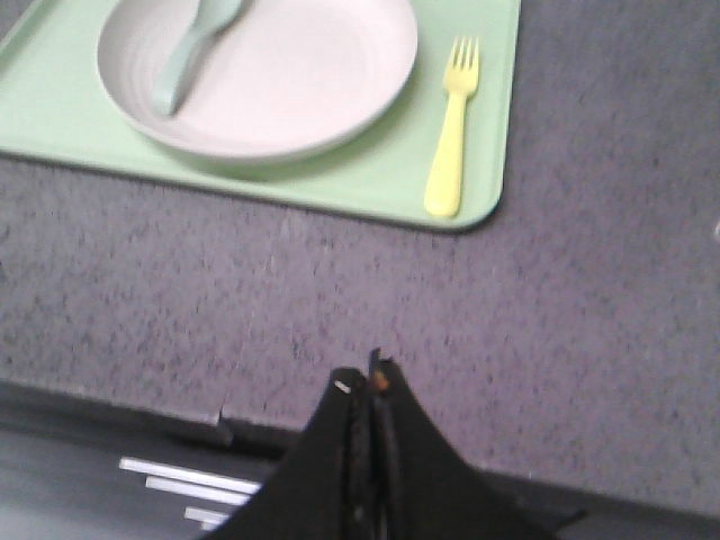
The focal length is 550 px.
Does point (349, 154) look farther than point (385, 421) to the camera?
Yes

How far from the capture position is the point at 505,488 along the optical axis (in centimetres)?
28.5

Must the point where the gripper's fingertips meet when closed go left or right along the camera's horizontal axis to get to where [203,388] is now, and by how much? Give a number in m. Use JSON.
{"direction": "left", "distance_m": 0.084}

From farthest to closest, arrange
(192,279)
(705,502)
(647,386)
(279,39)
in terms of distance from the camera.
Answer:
(279,39) → (192,279) → (647,386) → (705,502)

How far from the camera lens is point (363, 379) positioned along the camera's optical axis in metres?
0.106

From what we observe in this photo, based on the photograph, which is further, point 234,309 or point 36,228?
point 36,228

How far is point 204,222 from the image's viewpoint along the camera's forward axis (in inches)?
13.82

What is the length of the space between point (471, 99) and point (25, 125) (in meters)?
0.318

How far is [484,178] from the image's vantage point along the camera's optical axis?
1.201 ft

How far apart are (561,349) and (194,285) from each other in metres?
0.212

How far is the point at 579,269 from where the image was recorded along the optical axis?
1.092ft

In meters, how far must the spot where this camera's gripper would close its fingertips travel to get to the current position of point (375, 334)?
0.194

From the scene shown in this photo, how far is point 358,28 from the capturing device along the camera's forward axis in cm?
44.9

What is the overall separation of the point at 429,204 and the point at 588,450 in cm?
16.4

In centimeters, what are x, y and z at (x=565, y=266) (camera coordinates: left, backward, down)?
(-12.5, -33.4, 0.5)

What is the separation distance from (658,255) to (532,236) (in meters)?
0.075

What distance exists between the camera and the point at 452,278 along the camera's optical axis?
0.329 m

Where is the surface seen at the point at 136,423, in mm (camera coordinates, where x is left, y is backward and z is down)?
(123, -312, 93)

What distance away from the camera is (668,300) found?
0.321 meters

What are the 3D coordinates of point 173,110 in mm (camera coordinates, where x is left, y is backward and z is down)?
(129, -393, -103)

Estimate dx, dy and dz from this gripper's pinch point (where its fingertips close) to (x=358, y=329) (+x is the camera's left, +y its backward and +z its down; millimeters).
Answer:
(2, -195, 9)

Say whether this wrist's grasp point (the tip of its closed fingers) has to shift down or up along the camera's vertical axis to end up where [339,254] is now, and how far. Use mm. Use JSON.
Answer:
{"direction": "up", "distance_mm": 33}

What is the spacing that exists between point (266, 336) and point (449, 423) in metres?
0.109

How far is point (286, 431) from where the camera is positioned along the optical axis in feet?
0.938

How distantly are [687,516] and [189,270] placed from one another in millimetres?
291

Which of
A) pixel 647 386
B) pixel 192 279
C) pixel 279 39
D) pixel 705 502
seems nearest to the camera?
pixel 705 502
